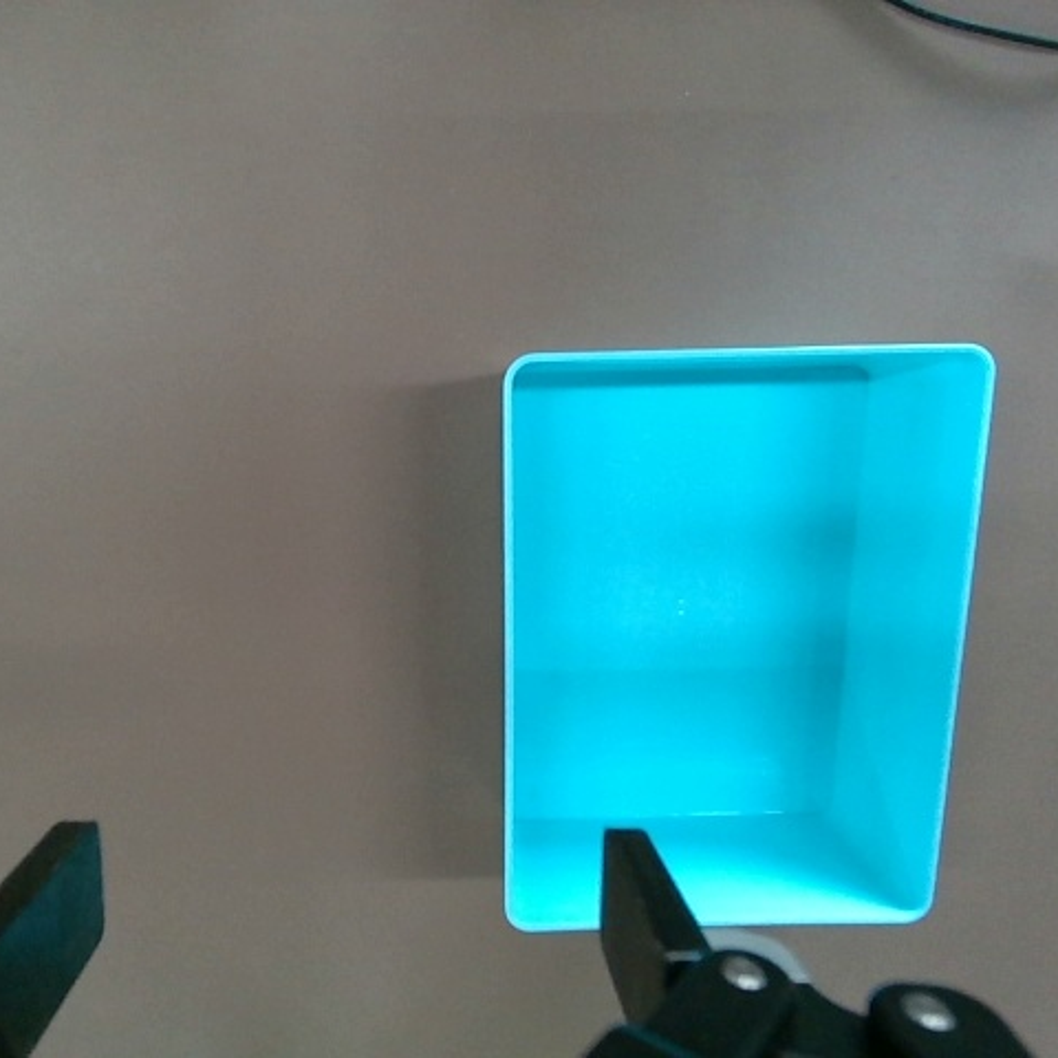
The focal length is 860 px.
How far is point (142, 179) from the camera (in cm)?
49.0
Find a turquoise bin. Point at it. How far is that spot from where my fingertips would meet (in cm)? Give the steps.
Where the fingertips would meet: pixel (359, 843), depth ≈ 16.4 cm
Turquoise bin: pixel (741, 527), depth ≈ 53.1 cm
Ahead = object depth − fingertip depth = 53.1 − 16.4 = 36.7 cm
Right of the fingertips ≈ 21.4 cm
Down from the fingertips ≈ -6.3 cm
Distance = √(ahead² + right² + down²) = √(36.7² + 21.4² + (-6.3)²) = 42.9 cm
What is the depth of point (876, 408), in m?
0.508
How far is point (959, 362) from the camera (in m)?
0.434
